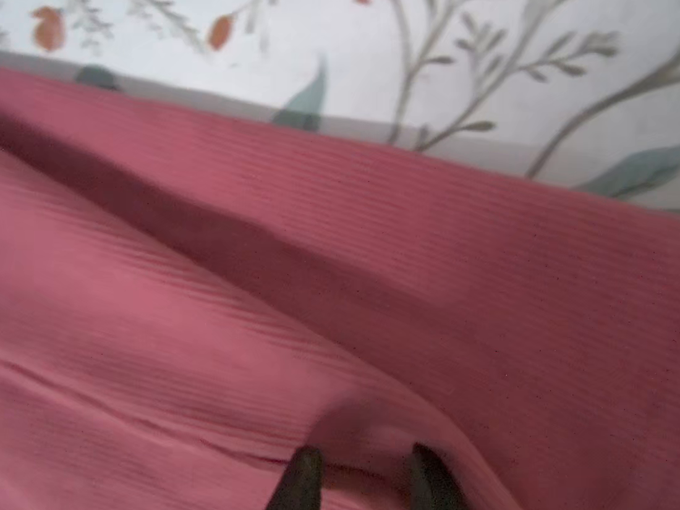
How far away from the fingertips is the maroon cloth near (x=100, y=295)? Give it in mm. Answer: About 80mm
